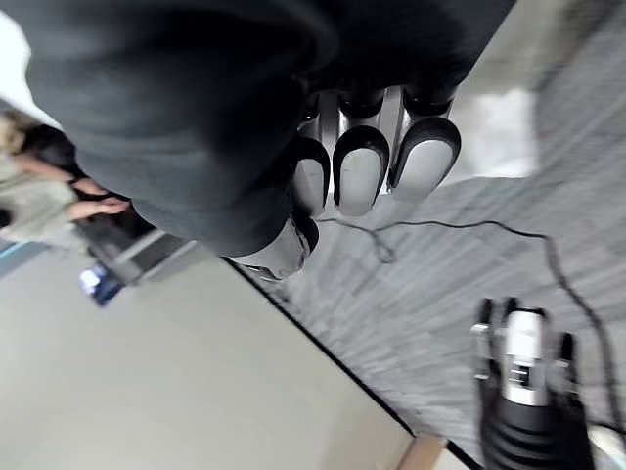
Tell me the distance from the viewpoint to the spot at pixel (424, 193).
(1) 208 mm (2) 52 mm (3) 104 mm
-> 3
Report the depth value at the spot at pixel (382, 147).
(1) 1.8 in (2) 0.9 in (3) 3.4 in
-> 3
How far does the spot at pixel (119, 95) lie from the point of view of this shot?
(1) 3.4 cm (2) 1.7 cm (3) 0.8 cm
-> 1
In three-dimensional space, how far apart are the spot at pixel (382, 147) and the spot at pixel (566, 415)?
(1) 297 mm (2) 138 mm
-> 1
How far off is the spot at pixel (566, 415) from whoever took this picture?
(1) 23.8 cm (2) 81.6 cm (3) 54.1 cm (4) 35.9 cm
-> 1
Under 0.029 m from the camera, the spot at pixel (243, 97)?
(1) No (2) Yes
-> 1
